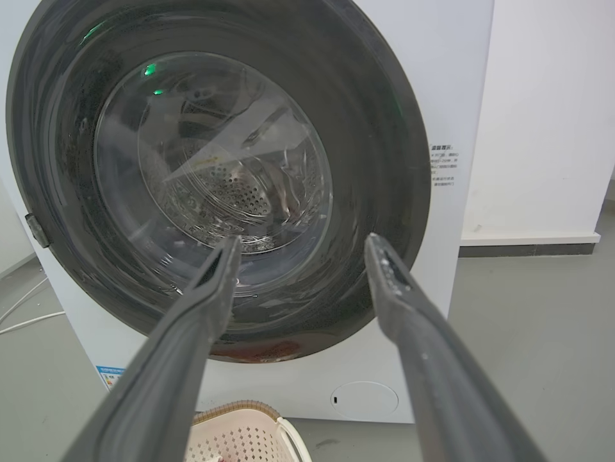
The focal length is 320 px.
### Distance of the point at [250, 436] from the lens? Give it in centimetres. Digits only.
51.3

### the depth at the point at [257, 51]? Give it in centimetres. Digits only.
30.1

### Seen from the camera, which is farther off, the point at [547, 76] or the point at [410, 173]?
point at [547, 76]

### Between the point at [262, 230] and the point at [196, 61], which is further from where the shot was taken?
point at [262, 230]

